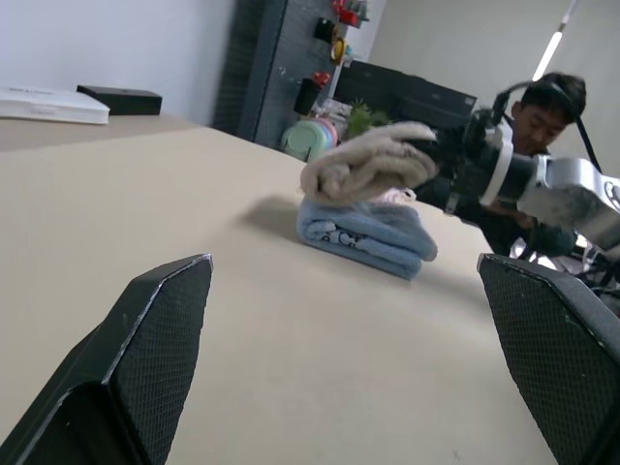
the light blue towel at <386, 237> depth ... 39.5 cm
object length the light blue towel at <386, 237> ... 15.1 cm
